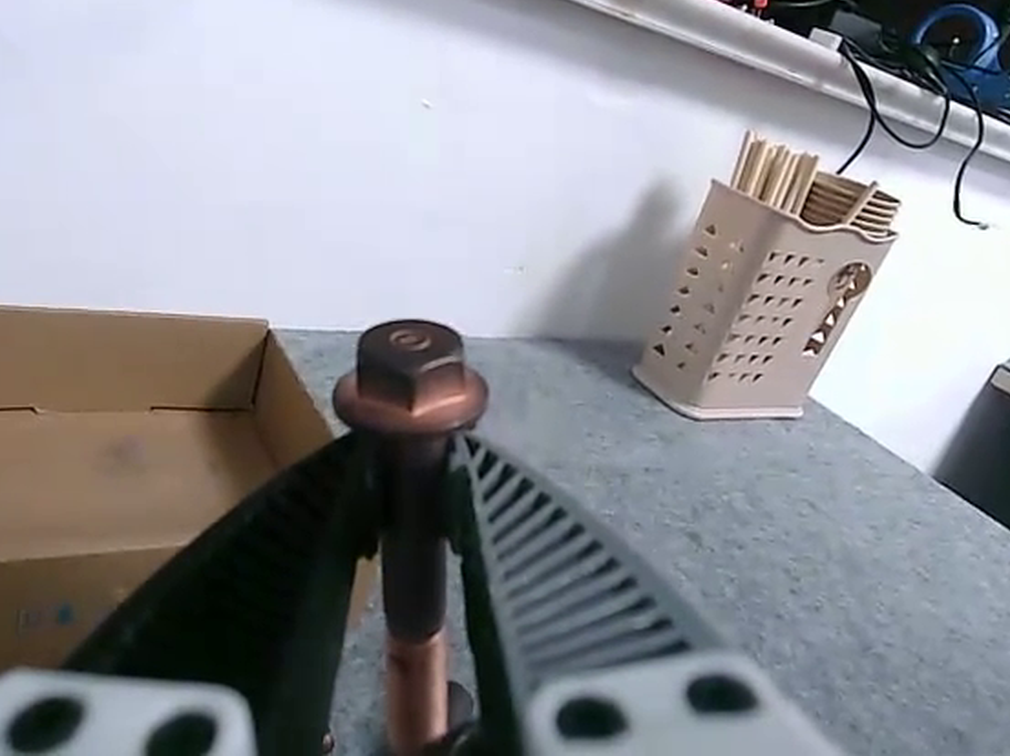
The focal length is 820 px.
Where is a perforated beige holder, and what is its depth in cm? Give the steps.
Position in the image: (766, 307)
Opposite edges: (716, 417), (799, 220)
Apparent span = sqrt((799 - 716)^2 + (417 - 220)^2) = 214 px
Real span: about 15.3 cm
Distance = focal length * real span / apparent span = 820 * 15.3 / 214 = 58.6 cm
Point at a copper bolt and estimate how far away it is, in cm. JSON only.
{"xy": [410, 389], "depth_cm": 12.2}
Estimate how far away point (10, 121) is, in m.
0.394
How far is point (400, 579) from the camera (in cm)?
13.6
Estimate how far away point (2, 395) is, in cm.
35.3
